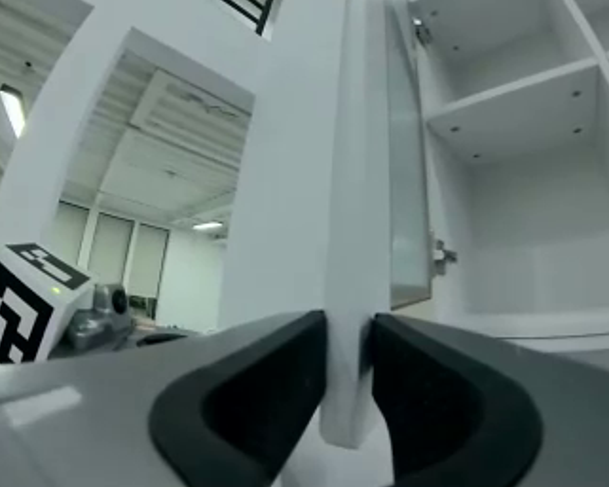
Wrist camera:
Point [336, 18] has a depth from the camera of 42.4 inches.
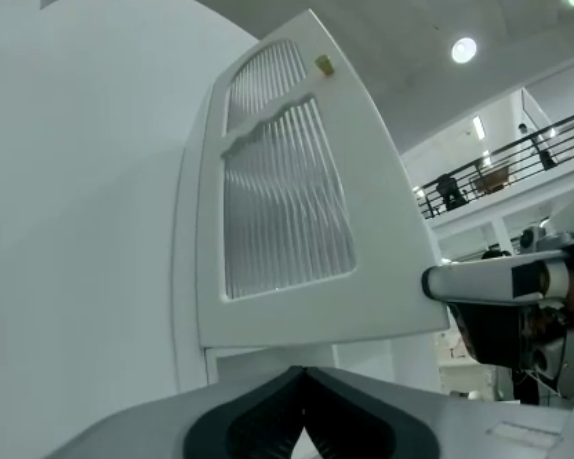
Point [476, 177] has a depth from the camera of 139.1 inches.
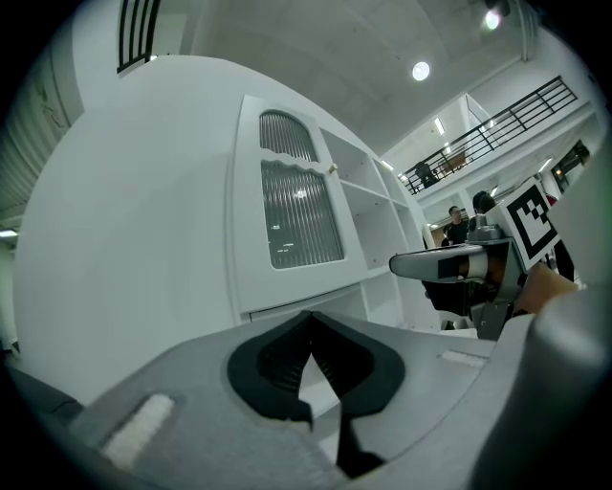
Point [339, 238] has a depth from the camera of 13.7 inches.
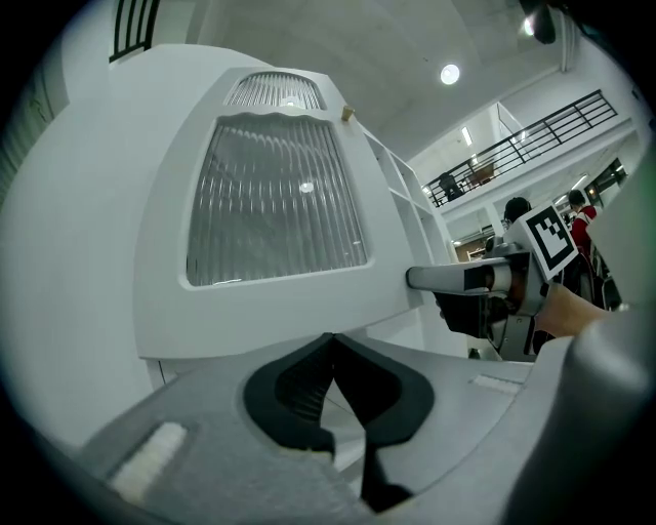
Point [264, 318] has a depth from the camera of 4.5 inches.
